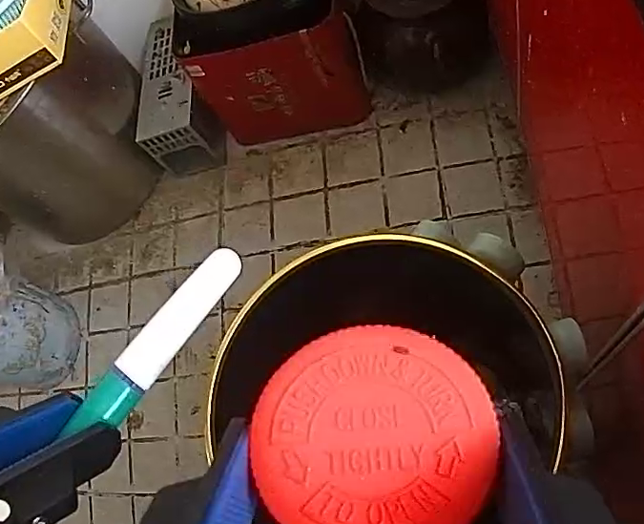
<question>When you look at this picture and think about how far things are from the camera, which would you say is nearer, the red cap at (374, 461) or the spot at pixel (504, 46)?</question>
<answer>The red cap at (374, 461)</answer>
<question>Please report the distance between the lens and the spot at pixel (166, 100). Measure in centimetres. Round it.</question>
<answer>99 cm</answer>
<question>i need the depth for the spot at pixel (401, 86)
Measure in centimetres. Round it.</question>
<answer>99 cm</answer>
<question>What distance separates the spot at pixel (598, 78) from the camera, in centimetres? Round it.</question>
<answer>33 cm</answer>
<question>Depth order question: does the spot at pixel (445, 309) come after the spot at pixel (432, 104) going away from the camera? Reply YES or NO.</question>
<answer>NO</answer>
